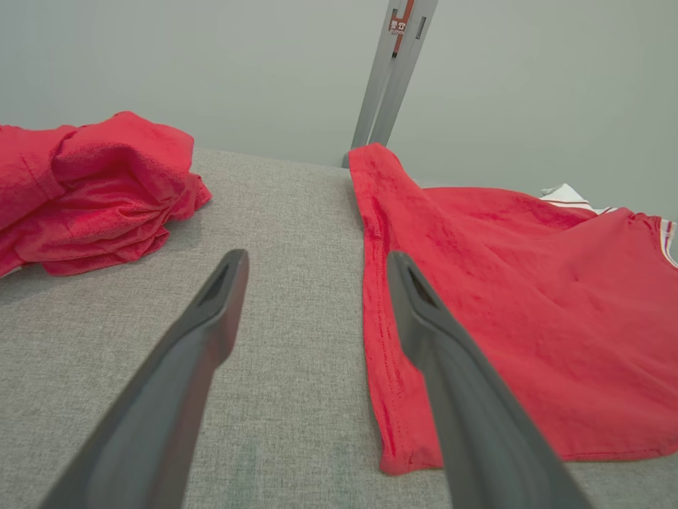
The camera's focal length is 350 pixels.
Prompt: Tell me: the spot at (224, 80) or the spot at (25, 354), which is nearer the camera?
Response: the spot at (25, 354)

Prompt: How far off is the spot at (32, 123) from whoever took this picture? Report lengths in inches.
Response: about 23 in

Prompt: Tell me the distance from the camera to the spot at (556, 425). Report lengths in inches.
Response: about 9 in

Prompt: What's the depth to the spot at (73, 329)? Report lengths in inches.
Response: about 8 in

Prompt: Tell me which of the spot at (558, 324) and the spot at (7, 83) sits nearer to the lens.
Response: the spot at (558, 324)

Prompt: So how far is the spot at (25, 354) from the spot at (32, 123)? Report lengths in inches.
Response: about 26 in

